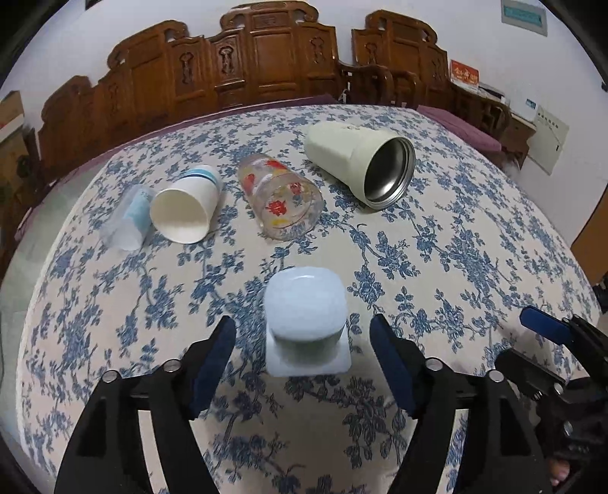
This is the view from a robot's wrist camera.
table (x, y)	x=475, y=247
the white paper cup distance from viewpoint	214 millimetres
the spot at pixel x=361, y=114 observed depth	523 millimetres
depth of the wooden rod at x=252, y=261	no wooden rod in this image
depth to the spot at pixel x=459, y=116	1044 millimetres
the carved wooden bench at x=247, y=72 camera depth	913 millimetres
